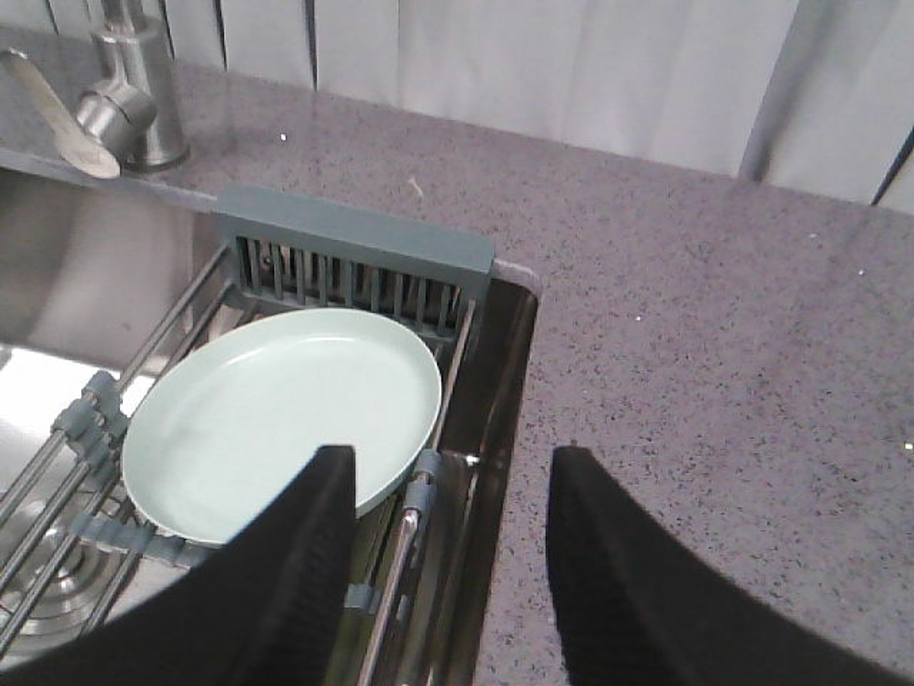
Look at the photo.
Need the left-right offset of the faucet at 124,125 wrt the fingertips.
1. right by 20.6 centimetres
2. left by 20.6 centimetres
2.

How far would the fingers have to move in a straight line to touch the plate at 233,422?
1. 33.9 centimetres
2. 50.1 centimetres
1.

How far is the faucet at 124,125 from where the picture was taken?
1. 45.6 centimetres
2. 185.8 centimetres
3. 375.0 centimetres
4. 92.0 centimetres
1.

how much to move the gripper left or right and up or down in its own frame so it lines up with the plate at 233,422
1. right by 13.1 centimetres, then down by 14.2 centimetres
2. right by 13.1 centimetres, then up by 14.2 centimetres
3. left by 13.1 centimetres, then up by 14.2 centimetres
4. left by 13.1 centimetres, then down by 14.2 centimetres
4.

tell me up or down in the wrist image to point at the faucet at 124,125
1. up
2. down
1.

